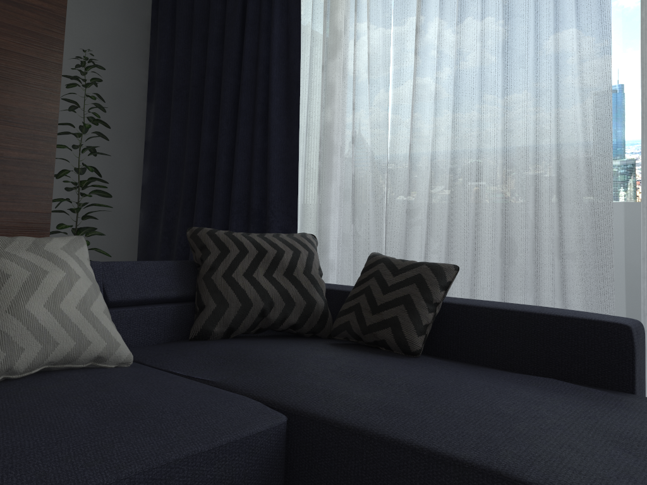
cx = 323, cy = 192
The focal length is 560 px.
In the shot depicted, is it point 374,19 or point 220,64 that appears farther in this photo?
point 220,64

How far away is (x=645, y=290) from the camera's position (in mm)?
2293

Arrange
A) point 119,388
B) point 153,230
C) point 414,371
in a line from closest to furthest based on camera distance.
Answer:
point 119,388 < point 414,371 < point 153,230

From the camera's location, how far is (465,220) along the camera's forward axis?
2746 millimetres

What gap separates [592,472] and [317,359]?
2.80 feet

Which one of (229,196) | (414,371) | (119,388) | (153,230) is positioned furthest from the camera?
(153,230)

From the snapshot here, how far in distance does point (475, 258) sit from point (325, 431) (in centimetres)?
155

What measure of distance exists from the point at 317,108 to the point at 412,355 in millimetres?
1892

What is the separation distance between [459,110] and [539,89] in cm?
39

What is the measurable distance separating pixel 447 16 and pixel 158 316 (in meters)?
2.04

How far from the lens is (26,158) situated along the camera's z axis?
8.81 feet

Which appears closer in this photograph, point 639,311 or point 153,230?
point 639,311

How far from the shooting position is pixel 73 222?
392cm

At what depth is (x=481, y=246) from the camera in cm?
266

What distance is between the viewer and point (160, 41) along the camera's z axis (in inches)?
169

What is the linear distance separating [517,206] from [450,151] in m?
0.42

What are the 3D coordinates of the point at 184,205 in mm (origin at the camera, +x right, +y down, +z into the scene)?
(-990, 91, 3967)

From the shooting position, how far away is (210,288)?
2.16 metres

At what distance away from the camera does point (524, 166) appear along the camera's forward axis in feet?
8.53

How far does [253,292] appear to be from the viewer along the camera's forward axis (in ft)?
7.08

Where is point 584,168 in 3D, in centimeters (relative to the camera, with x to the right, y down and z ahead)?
(113, -10, 240)

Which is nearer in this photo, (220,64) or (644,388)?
(644,388)

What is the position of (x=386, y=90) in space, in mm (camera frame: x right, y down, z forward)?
(349, -562, 3069)
